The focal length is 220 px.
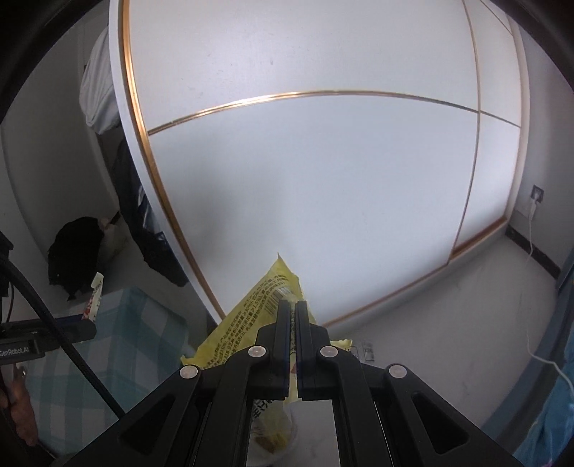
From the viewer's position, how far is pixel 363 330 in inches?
27.15

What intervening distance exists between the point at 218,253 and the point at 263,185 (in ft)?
0.440

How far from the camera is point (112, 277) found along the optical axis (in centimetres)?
114.1

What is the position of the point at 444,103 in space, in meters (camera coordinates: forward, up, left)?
(0.321, 0.322, -0.336)

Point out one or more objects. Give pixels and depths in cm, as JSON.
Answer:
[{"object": "yellow wrapper", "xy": [250, 316], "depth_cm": 14.4}]

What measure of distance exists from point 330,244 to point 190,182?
0.278 m

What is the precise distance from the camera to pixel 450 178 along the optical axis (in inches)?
17.67

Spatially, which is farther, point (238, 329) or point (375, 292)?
point (375, 292)

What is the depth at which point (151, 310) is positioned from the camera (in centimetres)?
41.0

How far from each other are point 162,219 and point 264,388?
300mm

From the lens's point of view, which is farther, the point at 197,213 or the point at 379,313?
the point at 379,313

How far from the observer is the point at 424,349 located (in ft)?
1.902

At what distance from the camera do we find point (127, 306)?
1.099 feet

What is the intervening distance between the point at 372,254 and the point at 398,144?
255 millimetres

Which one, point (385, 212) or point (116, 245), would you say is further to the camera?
point (116, 245)

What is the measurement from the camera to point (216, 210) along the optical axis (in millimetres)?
312

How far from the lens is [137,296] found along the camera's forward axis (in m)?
0.376

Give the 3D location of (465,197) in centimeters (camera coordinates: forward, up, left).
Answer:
(52.3, 16.3, -54.4)
